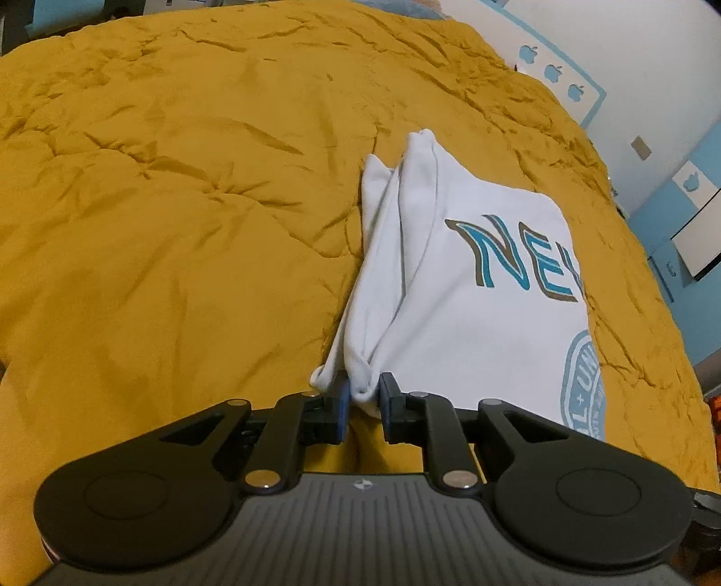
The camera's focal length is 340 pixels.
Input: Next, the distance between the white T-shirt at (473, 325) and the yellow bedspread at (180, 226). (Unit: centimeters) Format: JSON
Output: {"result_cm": 17.5}
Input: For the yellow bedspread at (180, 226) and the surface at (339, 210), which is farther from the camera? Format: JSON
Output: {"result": "surface at (339, 210)"}
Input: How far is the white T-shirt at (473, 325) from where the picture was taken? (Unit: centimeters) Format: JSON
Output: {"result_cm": 18.2}
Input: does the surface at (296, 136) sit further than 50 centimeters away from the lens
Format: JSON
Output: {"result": false}
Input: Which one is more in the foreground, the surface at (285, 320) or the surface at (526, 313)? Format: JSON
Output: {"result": "surface at (285, 320)"}
